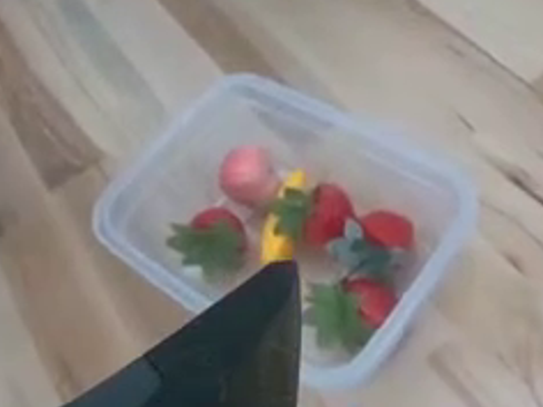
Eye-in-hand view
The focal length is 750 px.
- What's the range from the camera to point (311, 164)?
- ~43.6 centimetres.
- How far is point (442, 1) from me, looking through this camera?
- ~48.1 centimetres.
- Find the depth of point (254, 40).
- ~50.9 centimetres.
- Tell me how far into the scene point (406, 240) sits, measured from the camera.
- ~36.7 centimetres.
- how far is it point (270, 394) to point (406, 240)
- ~28.8 centimetres.
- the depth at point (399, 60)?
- ~46.2 centimetres.
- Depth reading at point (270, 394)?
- ~8.6 centimetres.
